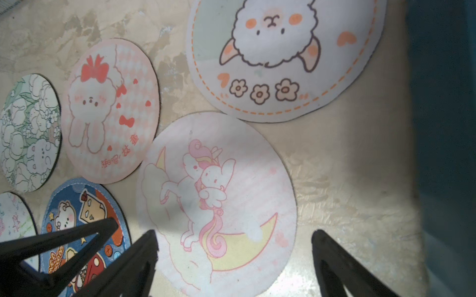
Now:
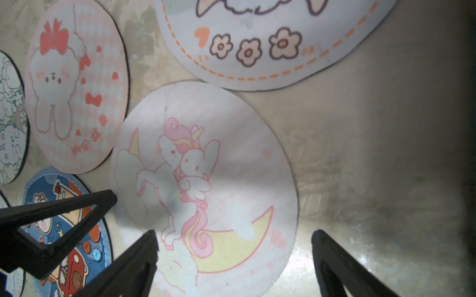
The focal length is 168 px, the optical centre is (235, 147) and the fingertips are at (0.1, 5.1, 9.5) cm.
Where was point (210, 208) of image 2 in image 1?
[225, 214]
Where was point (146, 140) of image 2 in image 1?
[172, 156]
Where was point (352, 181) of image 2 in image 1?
[338, 193]
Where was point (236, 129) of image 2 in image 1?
[248, 150]
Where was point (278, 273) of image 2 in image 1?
[281, 269]
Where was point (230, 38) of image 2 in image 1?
[245, 83]
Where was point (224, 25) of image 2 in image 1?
[241, 73]
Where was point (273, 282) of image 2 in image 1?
[277, 277]
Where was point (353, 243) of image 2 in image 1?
[340, 242]
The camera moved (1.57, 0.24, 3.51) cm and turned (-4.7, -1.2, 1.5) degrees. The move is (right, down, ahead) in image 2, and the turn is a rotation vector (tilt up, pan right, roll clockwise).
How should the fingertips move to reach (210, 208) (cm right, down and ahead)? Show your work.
In image 1: (225, 214)
Lens distortion: small
With the camera's turn undone = (225, 214) rotated by (4.7, 1.2, -1.5) degrees = (230, 199)
Parallax in x = 230 − 210 = 20 px
Pixels from centre = 230 − 235 = -5 px
Depth = (focal length × move right − pixels from centre × move ahead) ÷ parallax = (168 × 1.57 − (-5) × 3.51) ÷ 20 = (263.76 − (-17.55)) ÷ 20 = 281.31 ÷ 20 = 14.1 cm
Right of the camera ≈ -2.1 cm
Down from the camera ≈ 4.8 cm
From the fingertips = (right, down, depth) − fingertips = (-2.1, 4.8, 14.1) − (0.1, 5.1, 9.5) = (-2.2, -0.3, 4.6) cm
If I closed now, would that point be between the fingertips? no
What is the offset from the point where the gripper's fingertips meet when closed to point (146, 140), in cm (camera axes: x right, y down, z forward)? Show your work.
In image 1: (172, 156)
Lens distortion: small
With the camera's turn undone = (172, 156) rotated by (4.7, 1.2, -1.5) degrees = (176, 144)
Parallax in x = 176 − 146 = 30 px
Pixels from centre = 176 − 235 = -59 px
Depth = (focal length × move right − pixels from centre × move ahead) ÷ parallax = (168 × 1.57 − (-59) × 3.51) ÷ 30 = (263.76 − (-207.09)) ÷ 30 = 470.85 ÷ 30 = 15.7 cm
Right of the camera = (x − centre x) × depth ÷ focal length = (146 − 235) × 15.7 ÷ 168 = -8.3 cm
Down from the camera = (y − centre y) × depth ÷ focal length = (140 − 147) × 15.7 ÷ 168 = -0.7 cm
From the fingertips = (right, down, depth) − fingertips = (-8.3, -0.7, 15.7) − (0.1, 5.1, 9.5) = (-8.4, -5.8, 6.2) cm
If I closed now, would that point be between the fingertips? no
